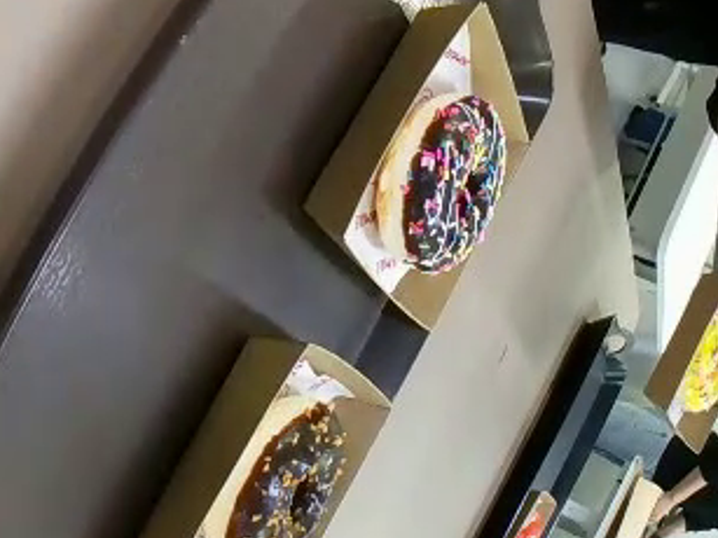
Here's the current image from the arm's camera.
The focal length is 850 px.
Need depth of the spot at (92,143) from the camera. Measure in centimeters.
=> 26.8
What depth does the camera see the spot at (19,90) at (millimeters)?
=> 241
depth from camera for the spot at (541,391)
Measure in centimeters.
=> 88.6
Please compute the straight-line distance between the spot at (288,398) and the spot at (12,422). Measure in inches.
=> 5.3
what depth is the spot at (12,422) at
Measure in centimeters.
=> 28.0
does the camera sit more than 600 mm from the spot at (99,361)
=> nope
